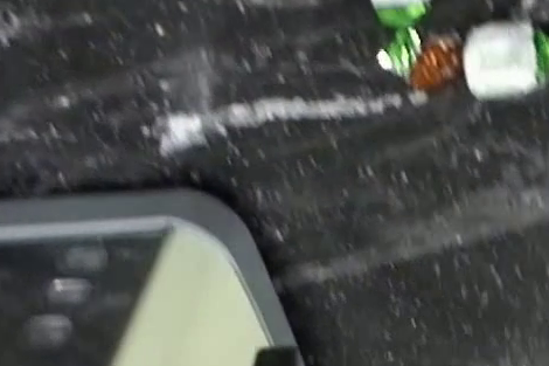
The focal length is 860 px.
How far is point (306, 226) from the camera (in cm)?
33.1
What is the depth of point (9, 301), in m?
0.286
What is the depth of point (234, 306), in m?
0.314
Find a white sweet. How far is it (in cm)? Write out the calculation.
Pixel: (501, 71)
Opposite edges: (495, 23), (505, 97)
Span in pixels = √((505 − 495)² + (97 − 23)²) = 75 px
True span ≈ 2.3 cm
Depth = focal length × true span / span in pixels = 860 × 2.3 / 75 = 26.4 cm
